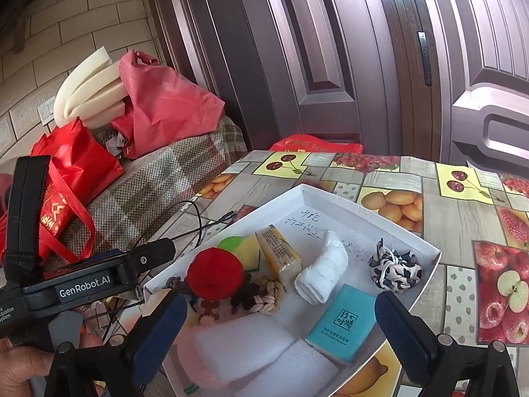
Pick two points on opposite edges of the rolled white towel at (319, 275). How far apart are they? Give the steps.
Actual span ~ 7.8 cm
Edges: (304, 299), (341, 242)
Apparent span = sqrt((341 - 304)**2 + (299 - 242)**2) = 68 px
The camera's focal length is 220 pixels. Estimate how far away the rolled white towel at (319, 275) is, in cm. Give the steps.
Depth = focal length * actual span / apparent span = 220 * 7.8 / 68 = 25.2 cm
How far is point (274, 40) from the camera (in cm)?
59.8
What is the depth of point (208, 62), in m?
0.59
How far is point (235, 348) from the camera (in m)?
0.18
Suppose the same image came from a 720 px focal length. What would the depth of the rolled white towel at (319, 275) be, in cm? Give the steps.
Depth = focal length * actual span / apparent span = 720 * 7.8 / 68 = 82.6 cm
